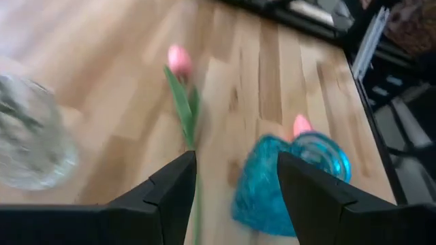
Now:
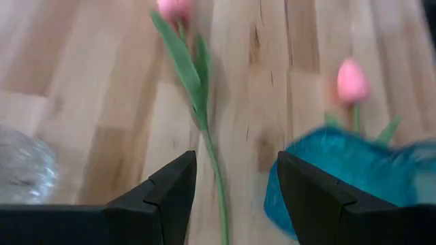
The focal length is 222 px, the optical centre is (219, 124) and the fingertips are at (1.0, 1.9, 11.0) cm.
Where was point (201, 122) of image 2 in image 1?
[188, 143]
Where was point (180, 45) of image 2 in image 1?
[181, 89]
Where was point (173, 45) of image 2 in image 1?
[175, 88]
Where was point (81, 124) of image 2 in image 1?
[100, 132]
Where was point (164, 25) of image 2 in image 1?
[171, 75]
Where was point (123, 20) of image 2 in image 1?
[143, 69]
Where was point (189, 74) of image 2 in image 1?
[184, 108]
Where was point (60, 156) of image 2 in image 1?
[79, 150]
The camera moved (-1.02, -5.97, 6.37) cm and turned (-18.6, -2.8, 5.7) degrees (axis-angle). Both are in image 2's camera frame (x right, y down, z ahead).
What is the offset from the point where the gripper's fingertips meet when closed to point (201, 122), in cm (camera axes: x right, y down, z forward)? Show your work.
Match in image 1: (188, 143)
Lens distortion: small
Corrected for the turn = (188, 143) rotated by (18.6, 2.8, -5.7) degrees = (197, 73)
Disparity in y = 73 - 122 = -49 px
Pixels from centre = 73 - 124 = -51 px
Depth = (focal length × move down - pixels from centre × move ahead) / disparity = (222 × (-5.97) - (-51) × 6.37) / (-49) = (-1325.34 - (-324.87)) / (-49) = -1000.47 / (-49) = 20.4 cm
Right of the camera = (x - centre x) × depth / focal length = (201 - 219) × 20.4 / 222 = -1.7 cm
Down from the camera = (y - centre y) × depth / focal length = (122 - 124) × 20.4 / 222 = -0.2 cm
From the fingertips = (right, down, depth) - fingertips = (-1.7, -0.2, 20.4) - (1.0, 1.9, 11.0) = (-2.7, -2.1, 9.4) cm
Between the fingers? no
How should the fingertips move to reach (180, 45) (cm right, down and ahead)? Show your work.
Match in image 1: (181, 89)
Lens distortion: small
Corrected for the turn = (181, 89) rotated by (18.6, 2.8, -5.7) degrees = (181, 13)
Disparity in y = 13 - 45 = -32 px
Pixels from centre = 13 - 124 = -111 px
Depth = (focal length × move down - pixels from centre × move ahead) / disparity = (222 × (-5.97) - (-111) × 6.37) / (-32) = (-1325.34 - (-707.07)) / (-32) = -618.27 / (-32) = 19.3 cm
Right of the camera = (x - centre x) × depth / focal length = (180 - 219) × 19.3 / 222 = -3.4 cm
Down from the camera = (y - centre y) × depth / focal length = (45 - 124) × 19.3 / 222 = -6.9 cm
From the fingertips = (right, down, depth) - fingertips = (-3.4, -6.9, 19.3) - (1.0, 1.9, 11.0) = (-4.4, -8.8, 8.3) cm
Between the fingers? no
